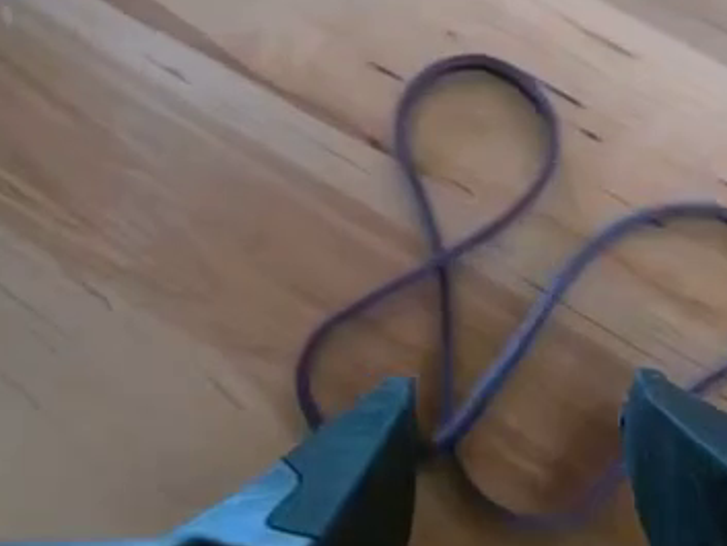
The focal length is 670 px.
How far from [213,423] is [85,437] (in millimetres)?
22

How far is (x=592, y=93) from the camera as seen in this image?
0.388 ft

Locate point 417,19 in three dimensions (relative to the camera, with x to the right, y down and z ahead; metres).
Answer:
(0.010, -0.047, 0.125)

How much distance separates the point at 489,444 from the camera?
11.0cm

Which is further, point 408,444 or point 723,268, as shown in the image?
point 723,268

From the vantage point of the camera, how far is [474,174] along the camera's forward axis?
0.389ft

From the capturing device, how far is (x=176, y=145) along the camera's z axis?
0.127m

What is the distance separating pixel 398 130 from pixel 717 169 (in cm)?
5.8

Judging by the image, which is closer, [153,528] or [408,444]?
[408,444]

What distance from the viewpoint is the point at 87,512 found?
11.7 centimetres

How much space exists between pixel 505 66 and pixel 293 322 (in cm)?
5.9

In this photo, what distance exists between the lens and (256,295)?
0.120m

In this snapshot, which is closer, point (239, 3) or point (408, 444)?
point (408, 444)

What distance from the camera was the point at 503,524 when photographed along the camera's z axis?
0.354 feet

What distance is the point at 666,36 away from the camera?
0.388 ft

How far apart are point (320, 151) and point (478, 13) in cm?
3.9

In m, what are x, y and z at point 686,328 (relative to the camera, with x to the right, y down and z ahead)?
(0.056, 0.010, 0.109)

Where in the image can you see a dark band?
(557, 293)
